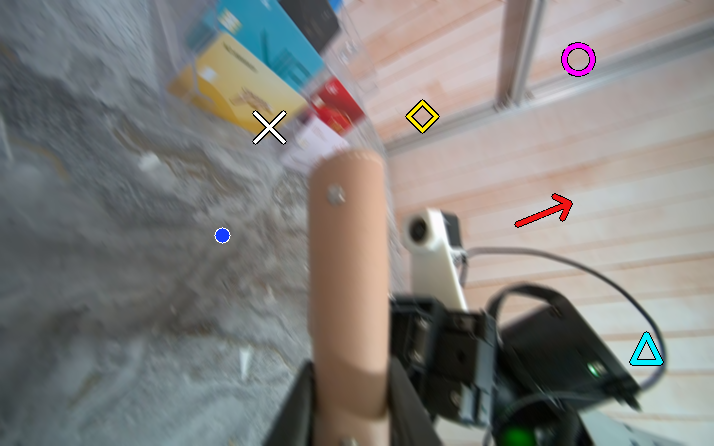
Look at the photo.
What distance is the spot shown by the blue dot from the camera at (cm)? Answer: 17.6
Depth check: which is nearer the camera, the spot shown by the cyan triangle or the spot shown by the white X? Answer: spot shown by the white X
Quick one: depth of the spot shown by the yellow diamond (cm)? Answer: 75.5
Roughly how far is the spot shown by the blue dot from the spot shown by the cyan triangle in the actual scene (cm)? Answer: 84.0
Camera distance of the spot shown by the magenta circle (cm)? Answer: 62.4
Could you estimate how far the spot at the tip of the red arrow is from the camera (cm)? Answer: 63.5
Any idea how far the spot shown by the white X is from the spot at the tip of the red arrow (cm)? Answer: 75.3
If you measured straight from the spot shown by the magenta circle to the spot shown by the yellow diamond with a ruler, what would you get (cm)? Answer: 38.2
